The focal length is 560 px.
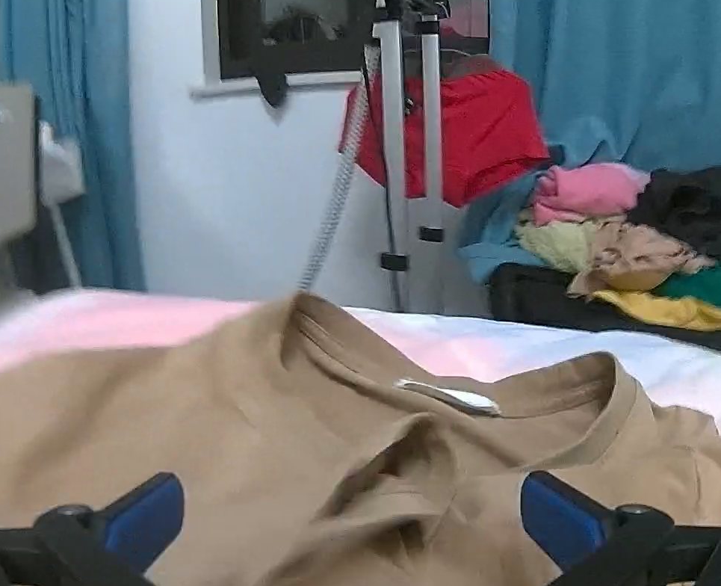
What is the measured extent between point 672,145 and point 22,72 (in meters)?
1.899

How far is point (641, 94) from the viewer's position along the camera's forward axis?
114.8 cm

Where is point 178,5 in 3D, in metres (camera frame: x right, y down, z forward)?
(-0.528, -0.863, 1.434)

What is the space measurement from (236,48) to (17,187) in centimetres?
77.6

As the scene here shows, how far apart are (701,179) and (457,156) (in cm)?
53.6

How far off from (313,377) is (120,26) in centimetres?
158.9

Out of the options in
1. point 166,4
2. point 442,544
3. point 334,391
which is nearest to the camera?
point 442,544

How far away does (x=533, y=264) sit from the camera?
104.7cm

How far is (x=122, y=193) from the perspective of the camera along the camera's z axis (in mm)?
1613

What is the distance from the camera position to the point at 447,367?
30.9 centimetres

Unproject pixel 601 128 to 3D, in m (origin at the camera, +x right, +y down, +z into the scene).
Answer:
(0.555, -0.393, 1.173)

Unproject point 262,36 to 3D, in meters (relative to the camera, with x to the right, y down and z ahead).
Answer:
(-0.284, -0.763, 1.513)

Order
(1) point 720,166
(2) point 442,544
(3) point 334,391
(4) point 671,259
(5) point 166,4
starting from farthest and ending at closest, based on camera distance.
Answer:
1. (5) point 166,4
2. (1) point 720,166
3. (4) point 671,259
4. (3) point 334,391
5. (2) point 442,544

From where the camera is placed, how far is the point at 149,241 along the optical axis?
66.59 inches

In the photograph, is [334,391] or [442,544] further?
[334,391]

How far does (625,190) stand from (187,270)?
126.0cm

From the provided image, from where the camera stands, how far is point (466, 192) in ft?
3.487

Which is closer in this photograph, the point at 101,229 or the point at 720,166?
the point at 720,166

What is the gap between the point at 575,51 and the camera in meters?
1.137

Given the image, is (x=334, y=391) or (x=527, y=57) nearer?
(x=334, y=391)

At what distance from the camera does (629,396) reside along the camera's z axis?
238mm

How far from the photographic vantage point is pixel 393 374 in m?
0.284

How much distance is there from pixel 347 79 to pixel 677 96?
33.93 inches
